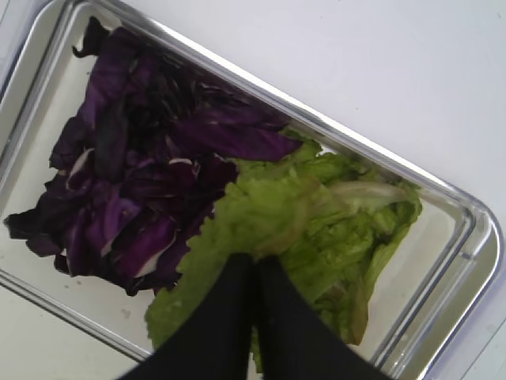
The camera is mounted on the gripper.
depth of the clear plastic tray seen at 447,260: 21.2 centimeters.
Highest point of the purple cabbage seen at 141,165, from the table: 3.0 centimeters.
